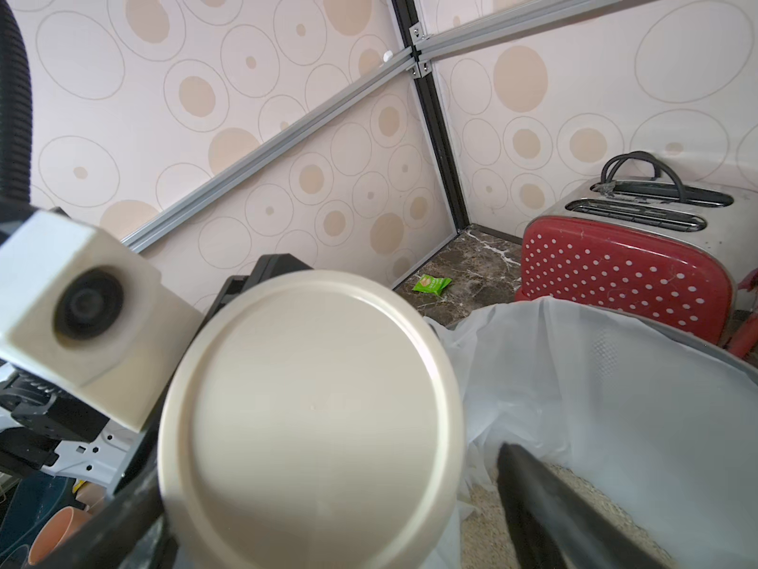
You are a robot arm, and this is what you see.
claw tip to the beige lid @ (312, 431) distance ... 0.02 m
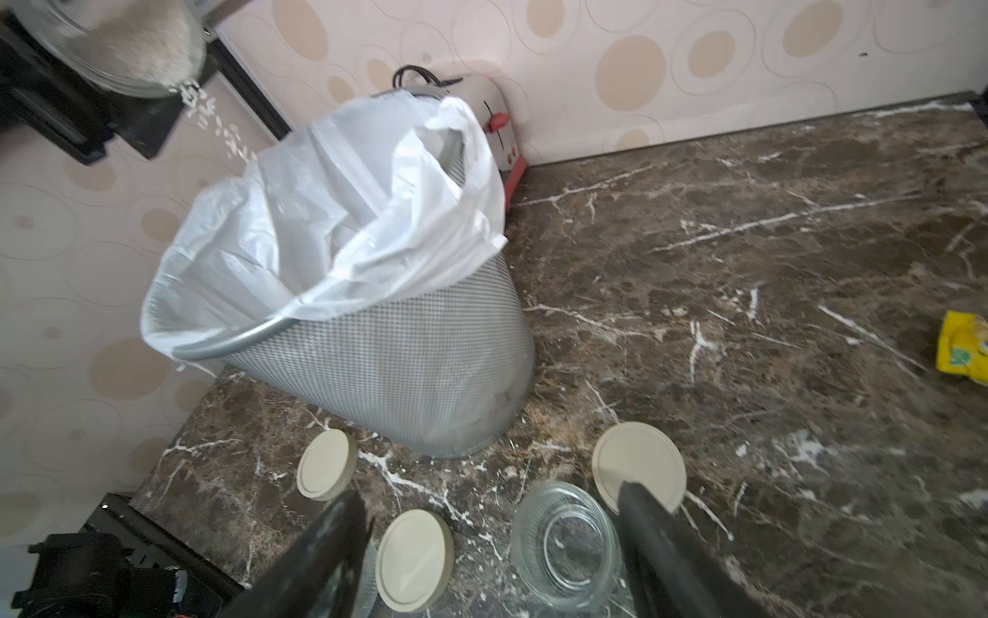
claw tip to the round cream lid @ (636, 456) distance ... 0.27 m
